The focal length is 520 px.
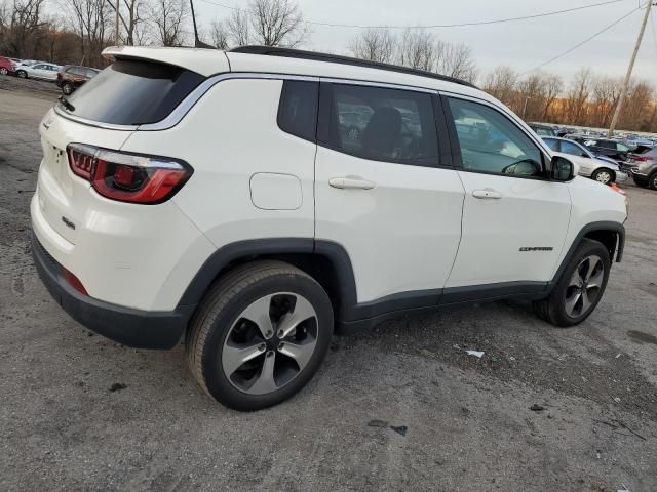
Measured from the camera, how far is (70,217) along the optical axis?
7.99ft

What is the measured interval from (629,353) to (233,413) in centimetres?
323

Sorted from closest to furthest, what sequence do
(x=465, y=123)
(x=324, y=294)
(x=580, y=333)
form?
(x=324, y=294)
(x=465, y=123)
(x=580, y=333)

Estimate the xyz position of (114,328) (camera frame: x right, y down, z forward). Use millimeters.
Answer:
(-980, 378, 2387)

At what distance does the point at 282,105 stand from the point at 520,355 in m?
2.58

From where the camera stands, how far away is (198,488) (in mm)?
2256

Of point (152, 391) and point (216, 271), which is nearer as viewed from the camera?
point (216, 271)

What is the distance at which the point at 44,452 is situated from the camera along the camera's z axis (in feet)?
7.64

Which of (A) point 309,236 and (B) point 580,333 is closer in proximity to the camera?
(A) point 309,236

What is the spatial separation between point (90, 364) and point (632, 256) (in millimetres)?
7338

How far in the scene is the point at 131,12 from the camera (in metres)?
49.4

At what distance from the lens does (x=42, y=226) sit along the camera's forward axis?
109 inches

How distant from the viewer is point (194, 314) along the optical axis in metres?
2.59

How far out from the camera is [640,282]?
6199 millimetres

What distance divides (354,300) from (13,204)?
4682mm

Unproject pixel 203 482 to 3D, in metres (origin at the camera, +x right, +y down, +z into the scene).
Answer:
(-0.55, 1.04, 2.29)

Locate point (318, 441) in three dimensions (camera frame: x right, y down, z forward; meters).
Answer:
(-0.05, 0.99, 2.65)

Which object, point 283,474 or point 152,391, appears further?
point 152,391

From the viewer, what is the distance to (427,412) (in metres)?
2.99

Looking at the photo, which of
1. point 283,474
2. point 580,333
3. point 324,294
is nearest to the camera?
point 283,474

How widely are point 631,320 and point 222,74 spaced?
4412mm

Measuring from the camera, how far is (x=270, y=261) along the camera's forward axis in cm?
272

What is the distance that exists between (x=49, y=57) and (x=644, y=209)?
78130 mm
